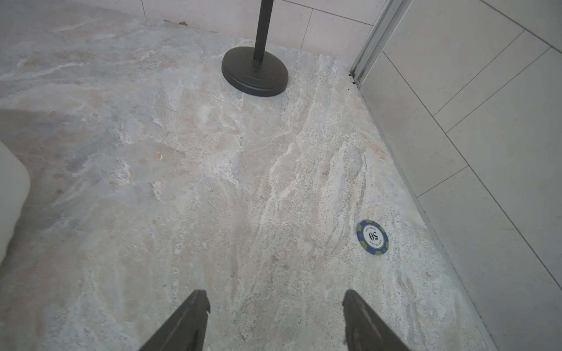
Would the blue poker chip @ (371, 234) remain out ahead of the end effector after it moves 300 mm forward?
No.

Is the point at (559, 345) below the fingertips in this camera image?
Yes.

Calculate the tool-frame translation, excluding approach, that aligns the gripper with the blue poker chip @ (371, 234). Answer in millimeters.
Right 119 mm, then down 71 mm.

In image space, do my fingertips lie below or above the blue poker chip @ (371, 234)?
Below.

